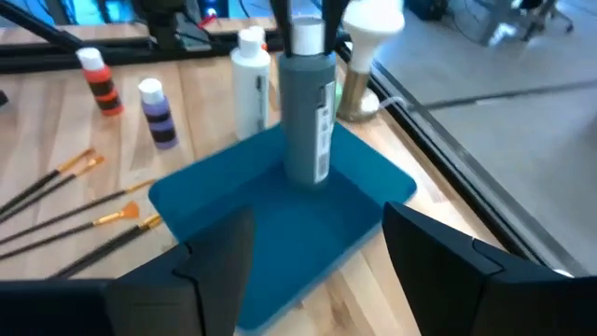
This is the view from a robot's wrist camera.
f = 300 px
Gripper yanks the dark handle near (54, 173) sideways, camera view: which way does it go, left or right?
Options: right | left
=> right
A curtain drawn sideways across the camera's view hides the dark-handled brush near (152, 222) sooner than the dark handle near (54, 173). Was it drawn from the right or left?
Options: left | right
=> right
